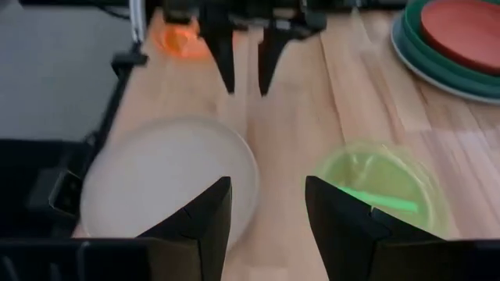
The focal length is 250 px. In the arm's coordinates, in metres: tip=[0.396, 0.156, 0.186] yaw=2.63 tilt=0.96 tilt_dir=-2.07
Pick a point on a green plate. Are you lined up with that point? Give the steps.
Green plate: pixel (488, 80)
Where the gripper would land if lowered vertically: (261, 262)
Gap right in the picture ≈ 0.326 m
Gap up in the picture ≈ 0.228 m
Picture right, in the arm's axes = (cos(yaw), sin(yaw)) = (cos(2.63), sin(2.63)) = (-0.872, 0.490)
Picture up, in the arm's axes = (-sin(yaw), cos(yaw)) = (-0.490, -0.872)
Move = gap right × picture right + gap up × picture up = 0.326 × (-0.872, 0.490) + 0.228 × (-0.490, -0.872) = (-0.396, -0.039) m
Goal = tip + move = (0.396, 0.156) + (-0.396, -0.039) = (0.000, 0.117) m
Distance to move = √((-0.396)² + (-0.039)²) = 0.398 m
Lined up (within 0.02 m)? 0.398 ≥ 0.02, so no
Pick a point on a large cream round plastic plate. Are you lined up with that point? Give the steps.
Large cream round plastic plate: pixel (155, 170)
Where the gripper would land if lowered vertically: (261, 262)
Gap right in the picture ≈ -0.131 m
Gap up in the picture ≈ 0.105 m
Picture right, in the arm's axes = (cos(yaw), sin(yaw)) = (cos(2.63), sin(2.63)) = (-0.872, 0.490)
Picture up, in the arm's axes = (-sin(yaw), cos(yaw)) = (-0.490, -0.872)
Move = gap right × picture right + gap up × picture up = -0.131 × (-0.872, 0.490) + 0.105 × (-0.490, -0.872) = (0.063, -0.156) m
Goal = tip + move = (0.396, 0.156) + (0.063, -0.156) = (0.459, 0.000) m
Distance to move = √(0.063² + (-0.156)²) = 0.168 m
Lined up (within 0.02 m)? 0.168 ≥ 0.02, so no
